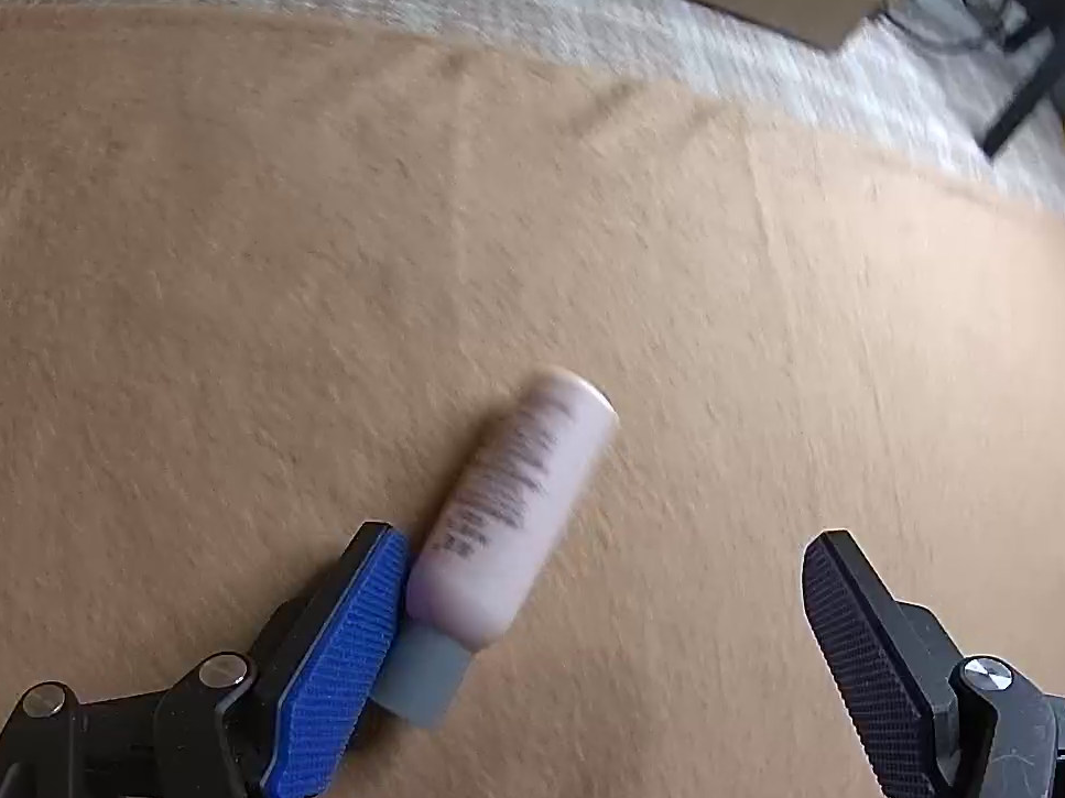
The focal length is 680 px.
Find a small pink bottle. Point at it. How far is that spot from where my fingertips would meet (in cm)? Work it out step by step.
Where the fingertips would meet: at (607, 528), depth ≈ 13.1 cm
Small pink bottle: at (520, 500), depth ≈ 11.3 cm
Forward = object depth − fingertip depth = 11.3 − 13.1 = -1.8 cm
Right of the fingertips ≈ -1.5 cm
Down from the fingertips ≈ -0.9 cm
Distance = √(forward² + right² + down²) = √((-1.8)² + (-1.5)² + (-0.9)²) = 2.5 cm
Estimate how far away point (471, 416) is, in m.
0.130
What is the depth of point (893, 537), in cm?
17.1
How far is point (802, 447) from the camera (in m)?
0.166
